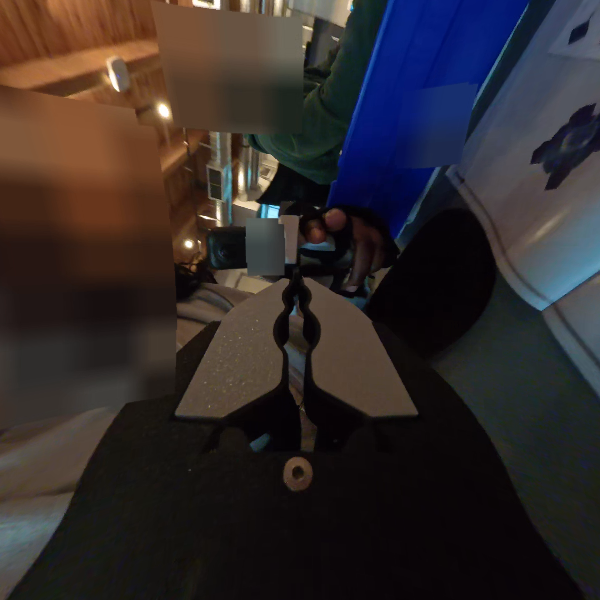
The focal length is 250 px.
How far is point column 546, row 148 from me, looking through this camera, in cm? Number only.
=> 15.6
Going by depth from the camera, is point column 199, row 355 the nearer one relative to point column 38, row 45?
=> Yes
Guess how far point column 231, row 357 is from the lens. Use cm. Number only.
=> 7.9
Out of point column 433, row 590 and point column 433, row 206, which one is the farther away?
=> point column 433, row 206
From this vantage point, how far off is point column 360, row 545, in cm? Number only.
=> 4.1
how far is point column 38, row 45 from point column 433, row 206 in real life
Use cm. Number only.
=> 366.1
